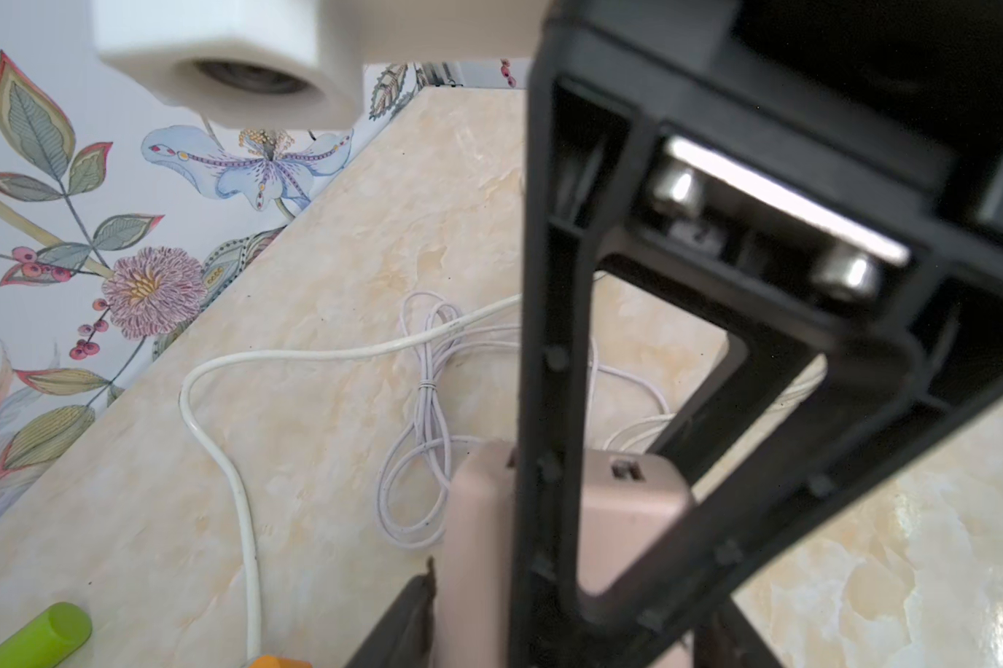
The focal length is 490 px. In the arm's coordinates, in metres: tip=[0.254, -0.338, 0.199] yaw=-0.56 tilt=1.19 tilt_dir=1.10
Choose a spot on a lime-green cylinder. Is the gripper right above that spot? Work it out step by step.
Lime-green cylinder: at (55, 634)
Going straight down, the gripper lands at: (566, 604)
Offset right in the picture: about -0.350 m
Offset up in the picture: about 0.038 m (as if seen from straight overhead; perspective puts the point's pixel below the landing spot)
Picture right, in the arm's axes = (cos(yaw), sin(yaw)) = (cos(-0.56), sin(-0.56)) = (0.847, -0.531)
Picture up, in the arm's axes = (-sin(yaw), cos(yaw)) = (0.531, 0.847)
Move = offset right * picture right + offset up * picture up = -0.350 * (0.847, -0.531) + 0.038 * (0.531, 0.847) = (-0.276, 0.218) m
Target = tip + move = (0.254, -0.338) + (-0.276, 0.218) = (-0.022, -0.120) m
Length of the move = sqrt((-0.276)^2 + 0.218^2) = 0.352 m
Lined up (within 0.02 m)? 0.352 >= 0.02, so no
